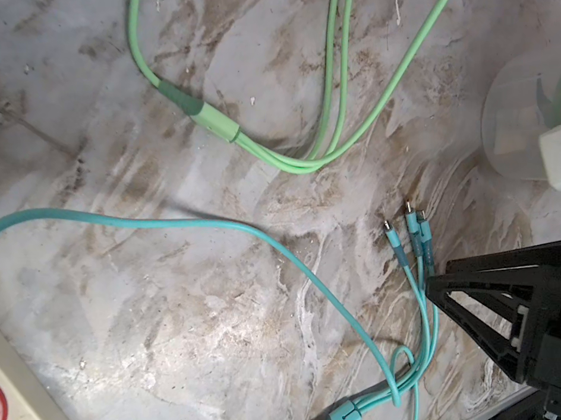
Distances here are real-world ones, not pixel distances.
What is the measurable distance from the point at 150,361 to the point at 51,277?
0.212 feet

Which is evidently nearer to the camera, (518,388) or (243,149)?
(243,149)

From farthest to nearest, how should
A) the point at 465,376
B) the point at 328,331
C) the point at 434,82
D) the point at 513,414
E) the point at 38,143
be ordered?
1. the point at 513,414
2. the point at 465,376
3. the point at 434,82
4. the point at 328,331
5. the point at 38,143

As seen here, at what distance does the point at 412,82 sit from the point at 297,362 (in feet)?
0.605

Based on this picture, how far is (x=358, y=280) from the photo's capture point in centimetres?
27.0

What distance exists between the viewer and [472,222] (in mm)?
322

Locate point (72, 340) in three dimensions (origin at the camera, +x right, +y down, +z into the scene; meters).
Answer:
(-0.102, 0.060, 0.183)

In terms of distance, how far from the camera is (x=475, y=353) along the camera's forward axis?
13.48 inches

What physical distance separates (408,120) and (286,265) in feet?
0.399

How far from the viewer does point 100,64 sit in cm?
18.5

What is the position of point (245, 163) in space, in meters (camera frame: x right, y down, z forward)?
(-0.019, -0.021, 0.222)

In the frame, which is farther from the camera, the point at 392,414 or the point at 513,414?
the point at 513,414

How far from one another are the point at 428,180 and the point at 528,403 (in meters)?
0.260

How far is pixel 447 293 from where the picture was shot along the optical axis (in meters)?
0.275

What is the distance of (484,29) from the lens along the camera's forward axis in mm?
305

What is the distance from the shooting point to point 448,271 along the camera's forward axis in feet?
0.989

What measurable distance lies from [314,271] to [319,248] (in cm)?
1.4

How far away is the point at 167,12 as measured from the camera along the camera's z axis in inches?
7.80

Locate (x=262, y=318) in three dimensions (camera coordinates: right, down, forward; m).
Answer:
(-0.011, 0.063, 0.235)

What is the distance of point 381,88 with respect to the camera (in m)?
0.265

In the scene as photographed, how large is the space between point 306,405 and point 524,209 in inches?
9.58

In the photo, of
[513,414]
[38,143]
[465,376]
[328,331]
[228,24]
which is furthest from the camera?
[513,414]

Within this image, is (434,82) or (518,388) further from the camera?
(518,388)
